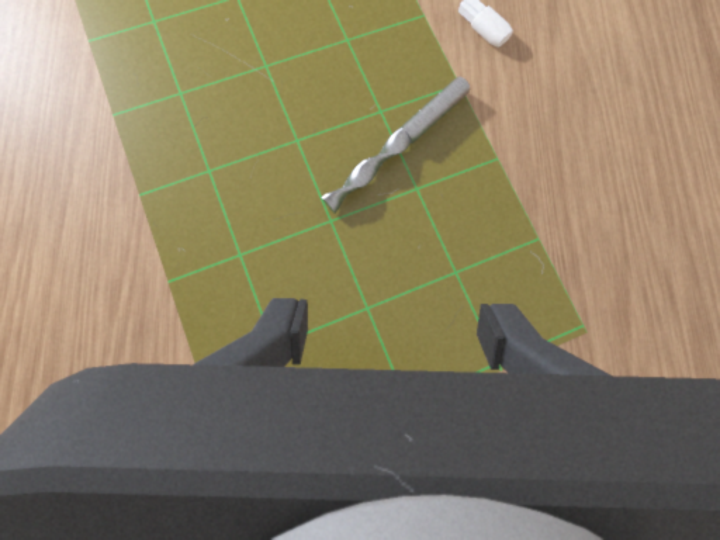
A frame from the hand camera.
Along the camera's viewing axis, the spot at (x=234, y=234) is 28.3 cm out.
In camera coordinates, the spot at (x=165, y=139) has a depth of 29.5 cm.
The Euclidean distance from the spot at (x=40, y=204) to the plug at (x=485, y=21) measures 31.2 cm.
The z-distance from the camera to the spot at (x=252, y=317) is 27.2 cm.
The depth of the plug at (x=485, y=21) is 31.4 cm.
In this photo, of the spot at (x=693, y=45) and the spot at (x=40, y=204), the one closer to the camera is the spot at (x=40, y=204).
